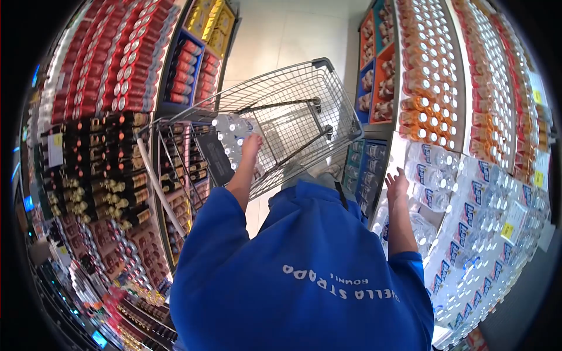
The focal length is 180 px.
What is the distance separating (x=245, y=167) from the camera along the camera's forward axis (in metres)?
0.523

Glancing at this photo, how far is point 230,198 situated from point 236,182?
105mm

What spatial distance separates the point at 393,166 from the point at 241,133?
707 mm

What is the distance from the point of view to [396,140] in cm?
62.3

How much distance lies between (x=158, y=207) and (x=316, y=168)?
3.902 ft

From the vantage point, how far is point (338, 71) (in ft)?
4.148

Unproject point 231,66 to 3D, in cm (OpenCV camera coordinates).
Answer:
(-49.1, -103.3, 128.5)

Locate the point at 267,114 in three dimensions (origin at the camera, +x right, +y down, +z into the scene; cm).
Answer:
(-11.2, -38.3, 94.6)

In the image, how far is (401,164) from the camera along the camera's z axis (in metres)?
0.642

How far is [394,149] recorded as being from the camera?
63.6cm

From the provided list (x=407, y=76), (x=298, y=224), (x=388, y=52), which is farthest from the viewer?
(x=388, y=52)

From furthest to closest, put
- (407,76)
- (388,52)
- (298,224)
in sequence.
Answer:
(388,52)
(407,76)
(298,224)

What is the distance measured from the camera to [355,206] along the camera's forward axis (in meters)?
0.593

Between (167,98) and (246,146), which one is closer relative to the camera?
(246,146)

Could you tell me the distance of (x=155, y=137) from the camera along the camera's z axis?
28.45 inches

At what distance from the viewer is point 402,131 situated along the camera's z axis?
0.601 meters

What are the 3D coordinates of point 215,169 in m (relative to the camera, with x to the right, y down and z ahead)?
(-0.338, -0.066, 0.795)

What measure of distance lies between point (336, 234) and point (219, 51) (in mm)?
1579

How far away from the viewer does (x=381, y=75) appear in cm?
85.5

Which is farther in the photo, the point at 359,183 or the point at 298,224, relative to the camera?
the point at 359,183

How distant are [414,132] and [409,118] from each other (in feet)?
0.263

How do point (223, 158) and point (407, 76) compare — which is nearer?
point (407, 76)

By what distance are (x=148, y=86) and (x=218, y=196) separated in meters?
0.744
